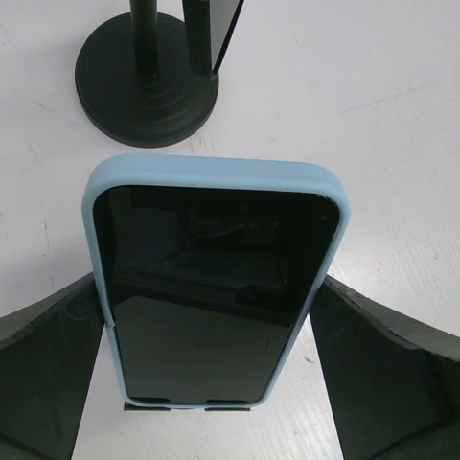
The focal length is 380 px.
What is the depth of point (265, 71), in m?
0.32
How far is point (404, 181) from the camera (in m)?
0.31
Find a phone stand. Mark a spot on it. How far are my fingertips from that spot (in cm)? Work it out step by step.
Where the fingertips would meet: at (206, 279), depth ≈ 14.9 cm
Phone stand: at (142, 93), depth ≈ 28.2 cm
Forward = object depth − fingertip depth = 28.2 − 14.9 = 13.3 cm
Right of the fingertips ≈ -5.0 cm
Down from the fingertips ≈ -12.4 cm
Distance = √(forward² + right² + down²) = √(13.3² + (-5.0)² + (-12.4)²) = 18.9 cm
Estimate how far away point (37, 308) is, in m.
0.10
